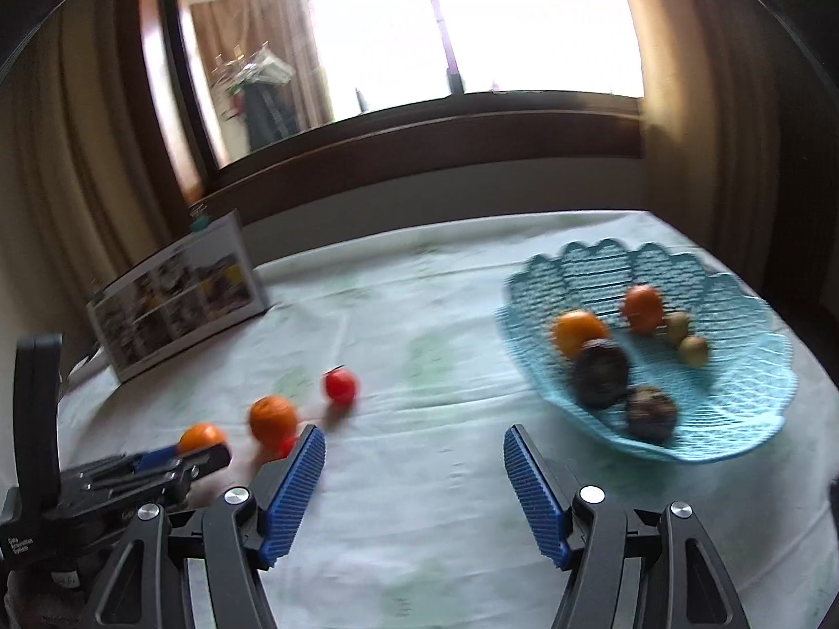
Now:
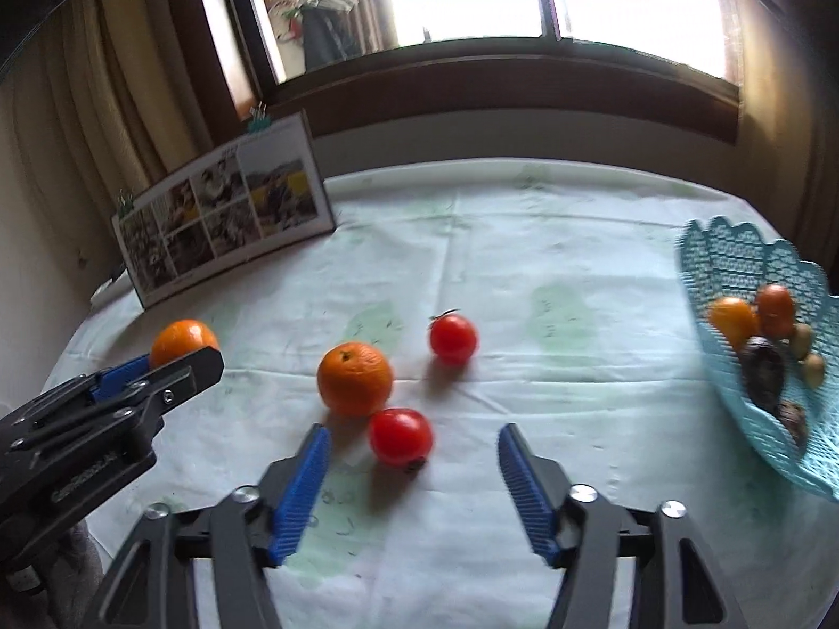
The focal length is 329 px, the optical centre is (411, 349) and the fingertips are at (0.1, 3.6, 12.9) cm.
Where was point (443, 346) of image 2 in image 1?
[332, 392]
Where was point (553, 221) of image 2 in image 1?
[437, 280]
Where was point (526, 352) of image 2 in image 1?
[395, 390]
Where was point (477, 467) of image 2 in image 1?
[356, 473]
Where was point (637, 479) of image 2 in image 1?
[480, 471]
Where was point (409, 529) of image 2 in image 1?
[307, 519]
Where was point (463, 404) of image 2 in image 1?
[347, 432]
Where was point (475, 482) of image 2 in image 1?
[354, 483]
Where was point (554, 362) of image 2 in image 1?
[417, 394]
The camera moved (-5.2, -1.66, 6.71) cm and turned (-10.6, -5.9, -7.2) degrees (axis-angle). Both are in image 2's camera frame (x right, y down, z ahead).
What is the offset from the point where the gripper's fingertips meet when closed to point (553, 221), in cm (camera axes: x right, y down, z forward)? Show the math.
In image 1: (437, 280)
Lens distortion: too large to triangulate
Estimated depth ~ 26.4 cm
Right of the camera ~ 13.0 cm
Down from the camera ~ -11.6 cm
Offset = (right, down, depth) - fingertips = (13.0, -11.6, 26.4) - (0.1, 3.6, 12.9) = (12.9, -15.2, 13.5) cm
Is that point where the fingertips would close? no
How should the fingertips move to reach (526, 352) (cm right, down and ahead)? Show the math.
In image 1: (395, 390)
Lens distortion: small
Corrected for the turn = (395, 390) rotated by (10.6, 5.9, 7.2) degrees = (428, 329)
Shift in x = 428 - 526 = -98 px
Pixels from centre = 428 - 411 = 17 px
Depth = (focal length * move right - pixels from centre * move ahead) / shift = (329 * (-5.2) - 17 * 6.71) / (-98) = (-1710.8 - 114.07) / (-98) = -1824.87 / (-98) = 18.6 cm
Right of the camera ~ 6.8 cm
Down from the camera ~ 0.2 cm
Offset = (right, down, depth) - fingertips = (6.8, 0.2, 18.6) - (0.1, 3.6, 12.9) = (6.7, -3.4, 5.7) cm
Is that point where the fingertips would close? no
